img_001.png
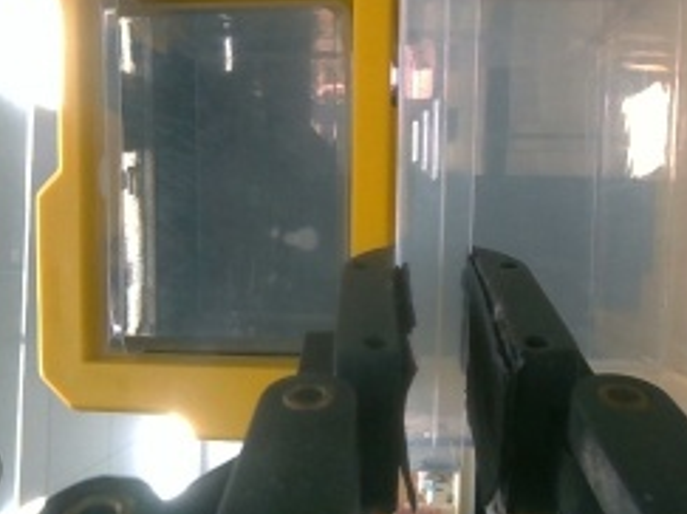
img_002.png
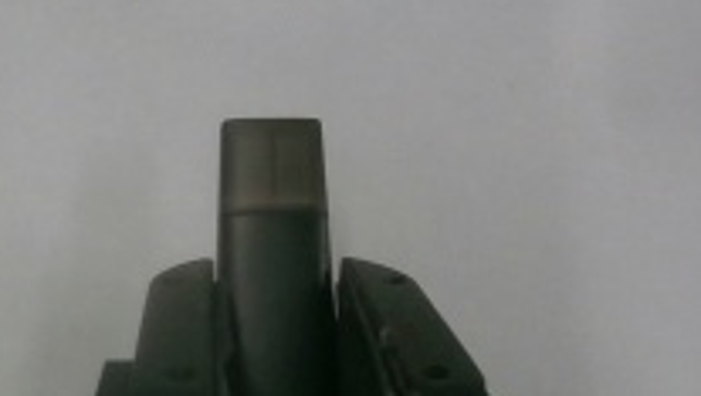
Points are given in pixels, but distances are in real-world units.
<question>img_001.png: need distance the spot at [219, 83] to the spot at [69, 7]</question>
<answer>Around 1.9 in</answer>
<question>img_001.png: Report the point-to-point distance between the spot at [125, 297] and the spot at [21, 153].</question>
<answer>Around 79.3 in</answer>
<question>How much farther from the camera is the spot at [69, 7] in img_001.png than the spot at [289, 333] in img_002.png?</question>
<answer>3.9 in</answer>
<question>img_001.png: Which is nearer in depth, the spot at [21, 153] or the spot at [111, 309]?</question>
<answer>The spot at [111, 309]</answer>
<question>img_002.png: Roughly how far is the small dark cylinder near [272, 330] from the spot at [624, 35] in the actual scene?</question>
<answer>Around 6.9 in</answer>
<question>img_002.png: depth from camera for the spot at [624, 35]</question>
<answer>Around 9.1 in</answer>
